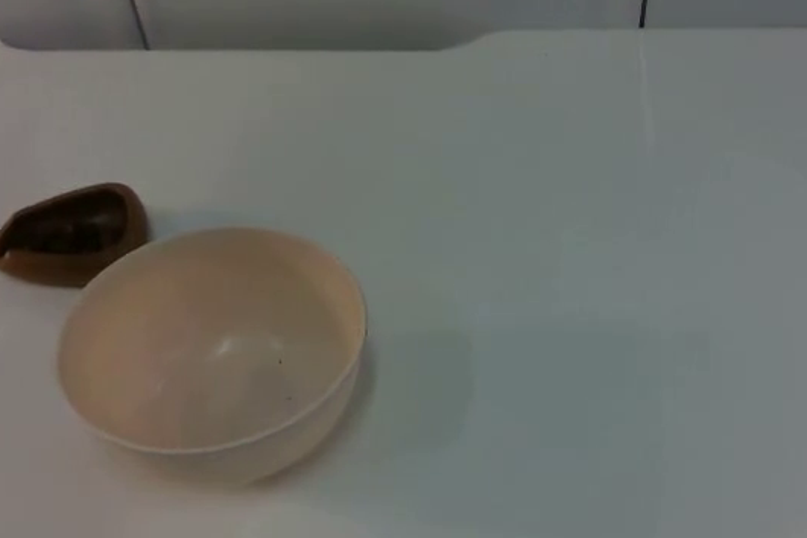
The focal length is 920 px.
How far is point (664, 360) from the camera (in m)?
0.50
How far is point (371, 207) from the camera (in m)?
0.60
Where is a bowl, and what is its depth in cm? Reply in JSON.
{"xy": [210, 350], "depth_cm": 51.0}
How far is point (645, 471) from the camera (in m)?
0.46
